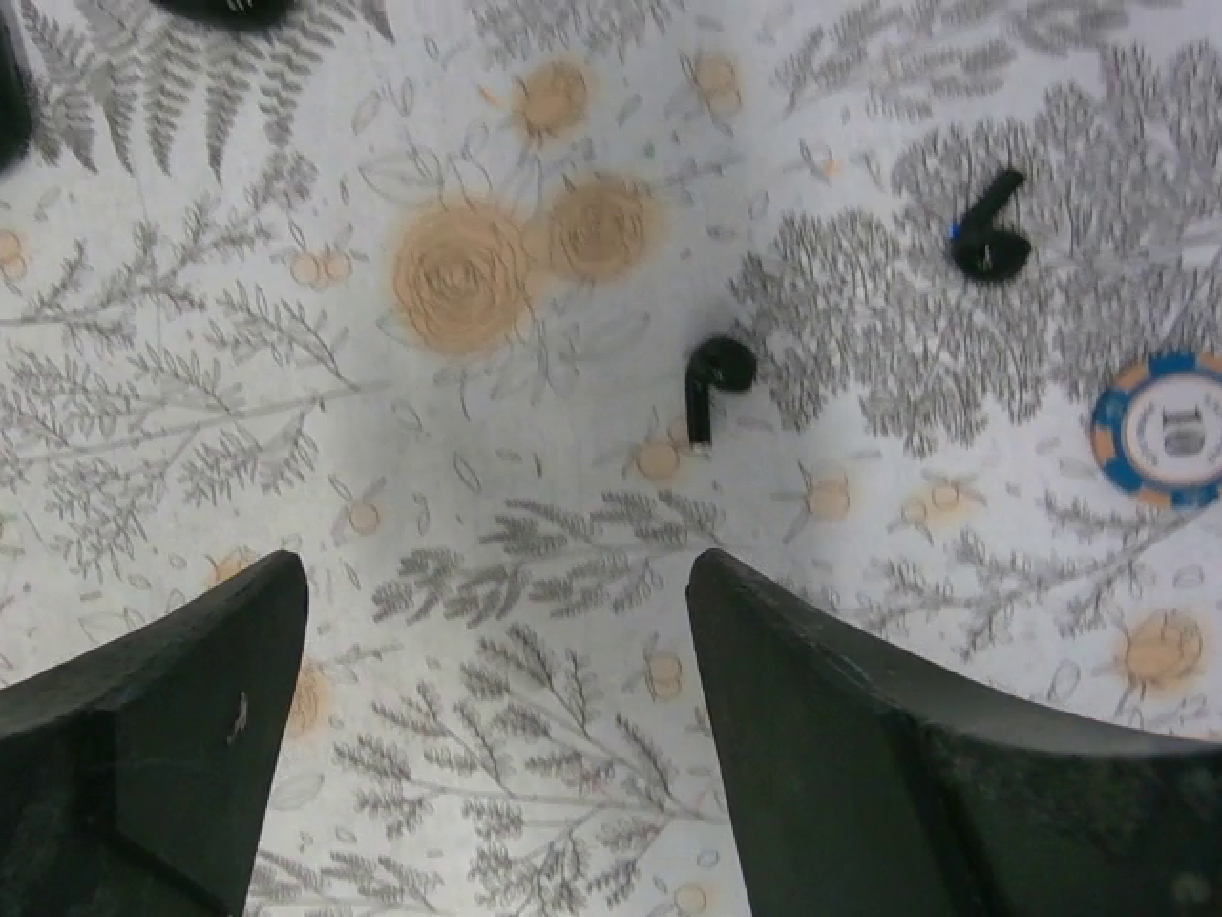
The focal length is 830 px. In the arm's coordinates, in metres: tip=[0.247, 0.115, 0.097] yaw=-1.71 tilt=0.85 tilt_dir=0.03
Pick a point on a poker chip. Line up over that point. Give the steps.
Poker chip: pixel (1180, 425)
Going straight down, the gripper lands at: (561, 515)
Error right in the picture ≈ 0.159 m
Error up in the picture ≈ 0.025 m
Picture right, in the arm's axes = (cos(yaw), sin(yaw)) = (cos(-1.71), sin(-1.71)) = (-0.139, -0.990)
Picture up, in the arm's axes = (-sin(yaw), cos(yaw)) = (0.990, -0.139)
Move = error right · picture right + error up · picture up = 0.159 · (-0.139, -0.990) + 0.025 · (0.990, -0.139) = (0.003, -0.161) m
Goal = tip + move = (0.247, 0.115) + (0.003, -0.161) = (0.250, -0.046) m
Length of the move = √(0.003² + (-0.161)²) = 0.161 m
Lined up before moving (within 0.02 m)? 0.161 ≥ 0.02, so no
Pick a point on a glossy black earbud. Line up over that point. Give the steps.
Glossy black earbud: pixel (720, 371)
Going straight down, the gripper lands at: (561, 515)
Error right in the picture ≈ 0.045 m
Error up in the picture ≈ 0.041 m
Picture right, in the arm's axes = (cos(yaw), sin(yaw)) = (cos(-1.71), sin(-1.71)) = (-0.139, -0.990)
Picture up, in the arm's axes = (-sin(yaw), cos(yaw)) = (0.990, -0.139)
Move = error right · picture right + error up · picture up = 0.045 · (-0.139, -0.990) + 0.041 · (0.990, -0.139) = (0.034, -0.050) m
Goal = tip + move = (0.247, 0.115) + (0.034, -0.050) = (0.281, 0.065) m
Length of the move = √(0.034² + (-0.050)²) = 0.060 m
Lined up before moving (within 0.02 m)? 0.060 ≥ 0.02, so no
